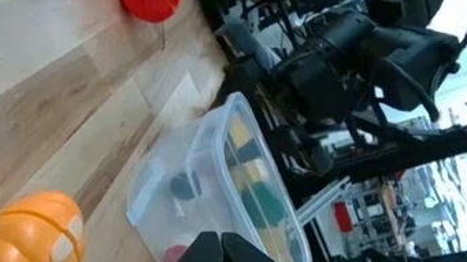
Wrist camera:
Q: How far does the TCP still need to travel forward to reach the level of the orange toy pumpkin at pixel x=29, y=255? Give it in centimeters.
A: about 6.9cm
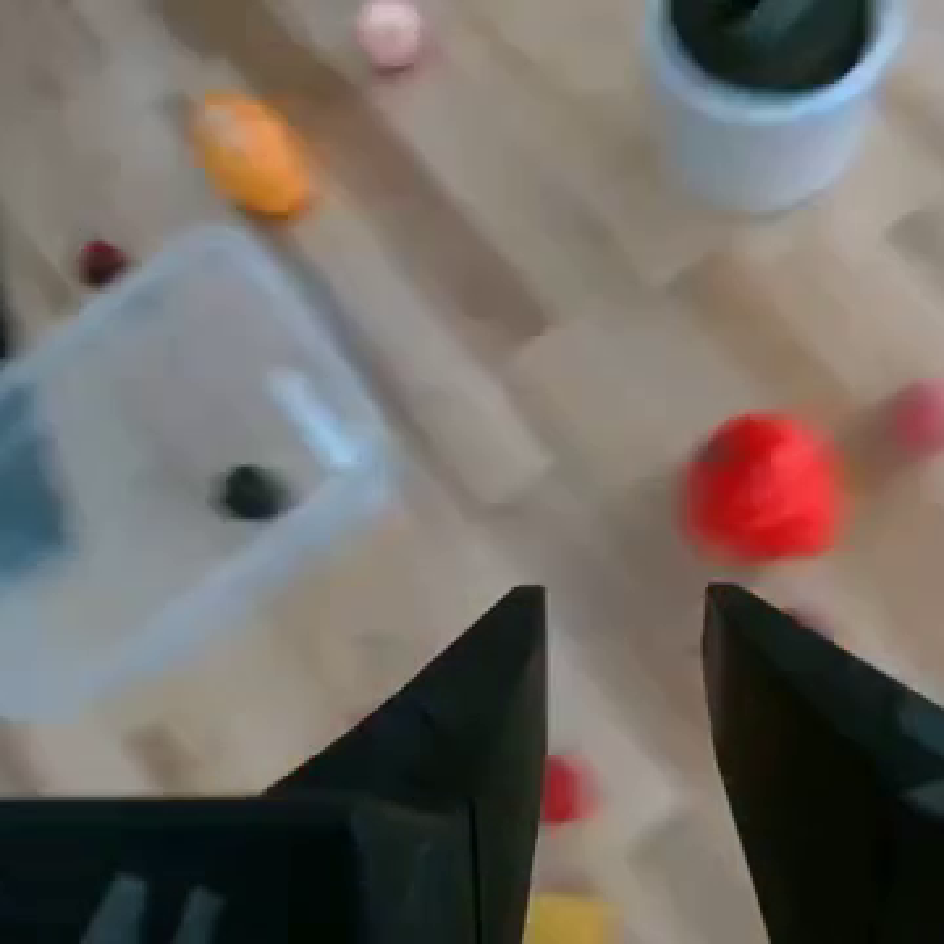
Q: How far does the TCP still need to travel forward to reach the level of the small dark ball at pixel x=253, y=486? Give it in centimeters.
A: about 25.0cm
